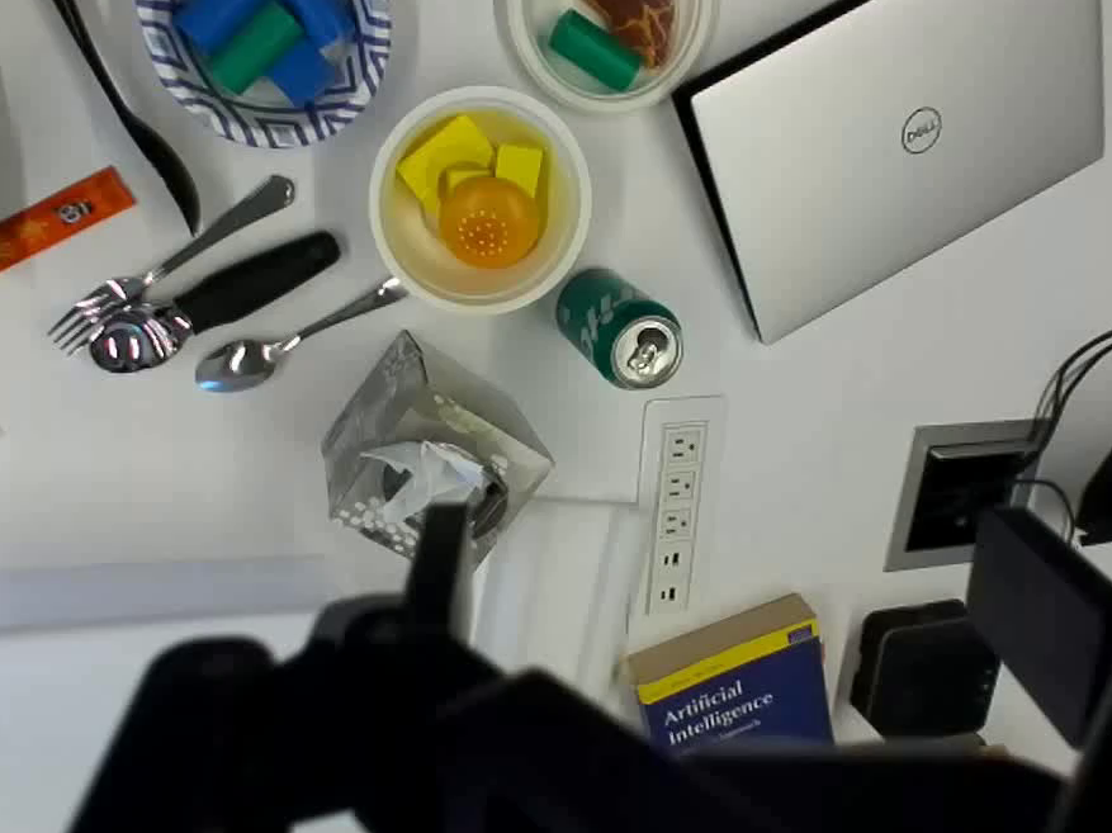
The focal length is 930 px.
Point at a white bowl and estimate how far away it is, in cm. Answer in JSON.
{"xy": [477, 287], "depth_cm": 67.2}
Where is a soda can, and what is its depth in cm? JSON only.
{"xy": [613, 326], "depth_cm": 63.6}
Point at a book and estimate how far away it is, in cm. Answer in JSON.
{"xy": [741, 699], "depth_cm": 90.2}
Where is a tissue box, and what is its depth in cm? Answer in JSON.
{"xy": [419, 419], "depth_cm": 66.4}
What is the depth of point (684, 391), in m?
0.801
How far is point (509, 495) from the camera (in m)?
0.700
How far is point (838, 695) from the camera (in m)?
1.010
